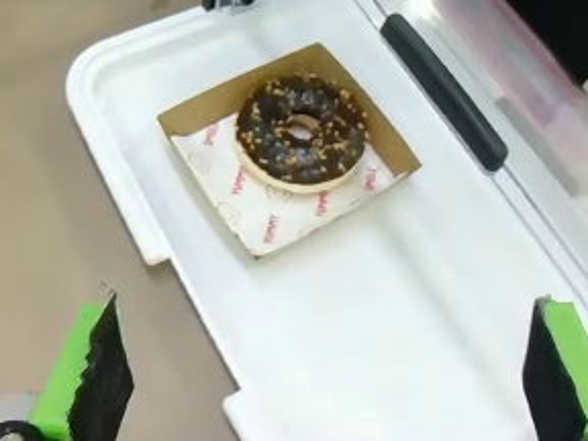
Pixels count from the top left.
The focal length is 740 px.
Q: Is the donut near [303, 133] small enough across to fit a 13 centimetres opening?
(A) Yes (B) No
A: (A)
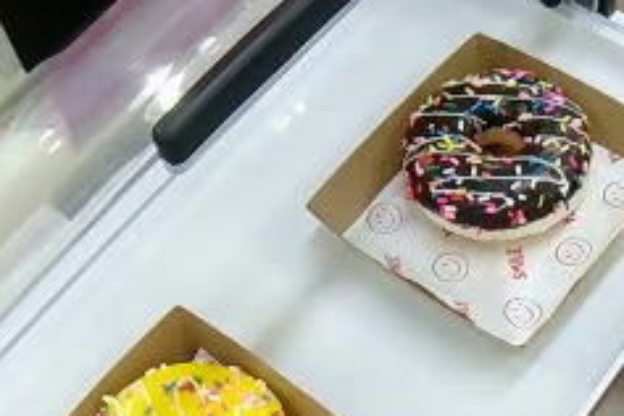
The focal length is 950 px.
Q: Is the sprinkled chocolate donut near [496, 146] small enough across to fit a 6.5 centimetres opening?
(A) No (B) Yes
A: (A)
